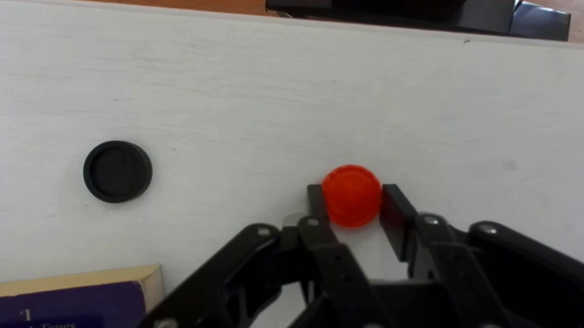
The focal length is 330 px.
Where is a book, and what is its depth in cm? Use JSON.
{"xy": [106, 299], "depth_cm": 14.4}
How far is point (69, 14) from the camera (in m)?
0.176
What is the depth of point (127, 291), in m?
0.145
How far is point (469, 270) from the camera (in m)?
0.092
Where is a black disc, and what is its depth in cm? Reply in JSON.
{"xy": [118, 166], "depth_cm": 17.0}
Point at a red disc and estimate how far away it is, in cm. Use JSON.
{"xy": [351, 187], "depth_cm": 16.9}
